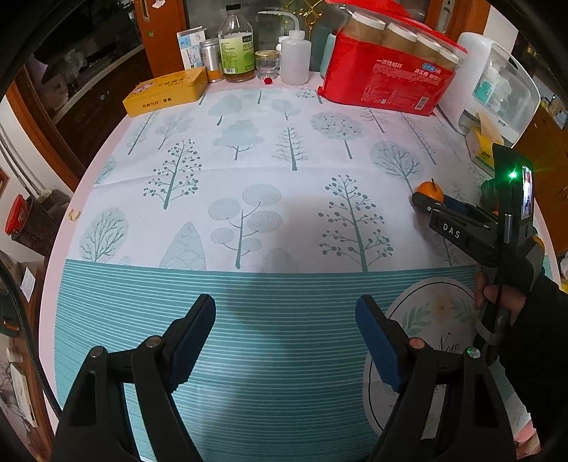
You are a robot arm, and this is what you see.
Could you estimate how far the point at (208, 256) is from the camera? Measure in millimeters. About 212 millimeters
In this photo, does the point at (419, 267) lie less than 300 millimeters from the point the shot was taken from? Yes
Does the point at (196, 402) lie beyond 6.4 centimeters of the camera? Yes
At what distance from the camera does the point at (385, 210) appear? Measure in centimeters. About 24.2 centimeters
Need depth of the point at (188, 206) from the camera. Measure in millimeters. About 238 millimeters
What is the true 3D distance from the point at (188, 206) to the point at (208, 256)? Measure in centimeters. About 7.2 centimeters
